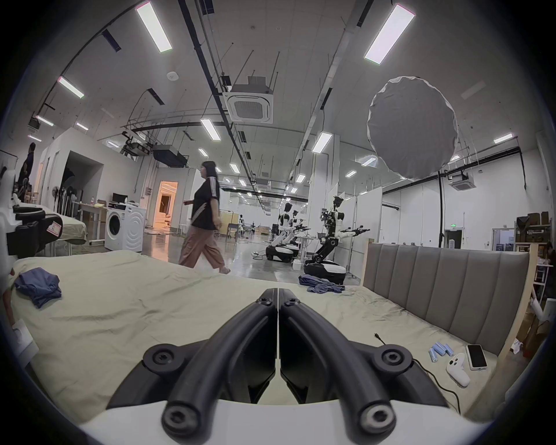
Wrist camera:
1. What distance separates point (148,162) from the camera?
5.973m from the camera.
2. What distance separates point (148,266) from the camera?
0.818m from the camera.
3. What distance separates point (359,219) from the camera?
3.302m from the camera.
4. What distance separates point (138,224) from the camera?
2.319m from the camera.
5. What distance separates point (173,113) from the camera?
5.259m from the camera.
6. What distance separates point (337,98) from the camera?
4.241m from the camera.
